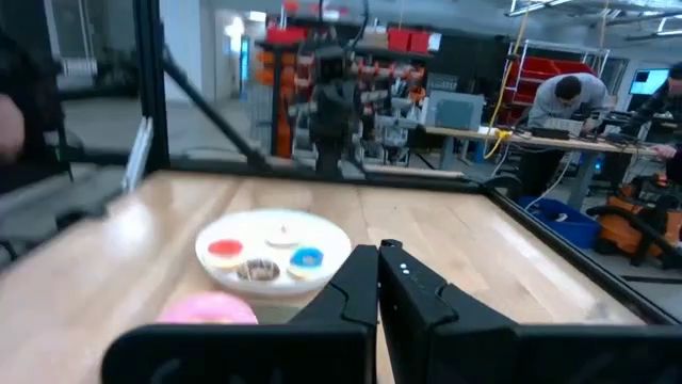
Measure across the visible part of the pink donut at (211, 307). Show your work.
Real size ≈ 6.3 cm
Opposite edges: (167, 308), (249, 308)
Apparent size = 249 − 167 = 82 px
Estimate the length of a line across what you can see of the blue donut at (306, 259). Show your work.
Real size ≈ 3.7 cm
Opposite edges: (291, 257), (322, 257)
Apparent size = 322 − 291 = 31 px
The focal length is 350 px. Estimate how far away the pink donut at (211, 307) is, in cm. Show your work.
Distance = focal length × real size ÷ apparent size = 350 × 6.3 ÷ 82 = 26.9 cm
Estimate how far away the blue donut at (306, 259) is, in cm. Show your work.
Distance = focal length × real size ÷ apparent size = 350 × 3.7 ÷ 31 = 41.8 cm
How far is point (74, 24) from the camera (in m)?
4.130
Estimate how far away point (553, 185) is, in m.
2.914
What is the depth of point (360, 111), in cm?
58.3
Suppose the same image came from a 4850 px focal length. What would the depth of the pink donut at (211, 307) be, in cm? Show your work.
Distance = focal length × real size ÷ apparent size = 4850 × 6.3 ÷ 82 = 372.6 cm
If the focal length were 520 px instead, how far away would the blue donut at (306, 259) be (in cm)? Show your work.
Distance = focal length × real size ÷ apparent size = 520 × 3.7 ÷ 31 = 62.1 cm
